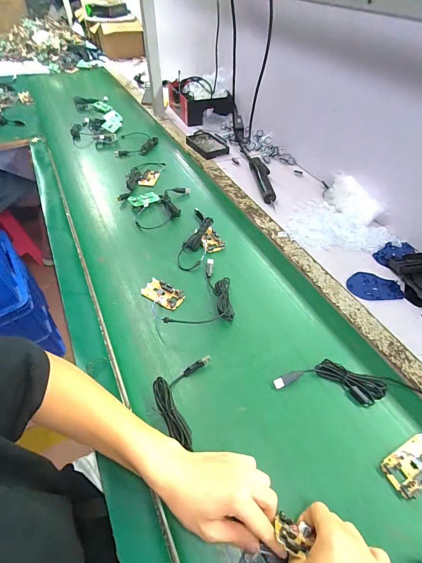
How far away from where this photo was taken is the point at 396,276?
2.024 ft

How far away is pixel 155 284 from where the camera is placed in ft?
1.888

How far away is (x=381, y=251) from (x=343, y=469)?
1.617ft

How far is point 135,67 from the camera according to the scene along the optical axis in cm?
186.8

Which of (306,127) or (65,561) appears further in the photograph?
(306,127)

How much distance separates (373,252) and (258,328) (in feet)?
1.198

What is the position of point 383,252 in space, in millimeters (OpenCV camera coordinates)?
(409, -68, 674)

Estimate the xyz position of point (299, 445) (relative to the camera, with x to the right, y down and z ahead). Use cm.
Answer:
(12.6, 23.4, 40.7)

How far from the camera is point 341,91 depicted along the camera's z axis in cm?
90.4

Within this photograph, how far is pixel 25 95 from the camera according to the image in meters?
1.390

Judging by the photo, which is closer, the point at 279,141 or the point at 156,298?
the point at 156,298

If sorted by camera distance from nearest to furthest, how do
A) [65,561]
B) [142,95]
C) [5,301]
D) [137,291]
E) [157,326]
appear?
1. [65,561]
2. [157,326]
3. [137,291]
4. [5,301]
5. [142,95]

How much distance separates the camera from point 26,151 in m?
1.068

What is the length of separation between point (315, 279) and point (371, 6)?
2.099ft

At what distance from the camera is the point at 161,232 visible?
71.7cm

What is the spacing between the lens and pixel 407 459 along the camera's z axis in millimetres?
386

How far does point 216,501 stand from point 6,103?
70.62 inches

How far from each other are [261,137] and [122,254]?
701mm

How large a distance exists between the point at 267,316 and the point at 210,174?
53.8 centimetres

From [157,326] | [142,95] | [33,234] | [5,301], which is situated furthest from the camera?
[33,234]

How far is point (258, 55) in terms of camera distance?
102.4 centimetres

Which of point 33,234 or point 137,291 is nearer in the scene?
point 137,291

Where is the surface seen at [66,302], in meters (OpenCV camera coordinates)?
(-0.284, 0.042, 0.558)
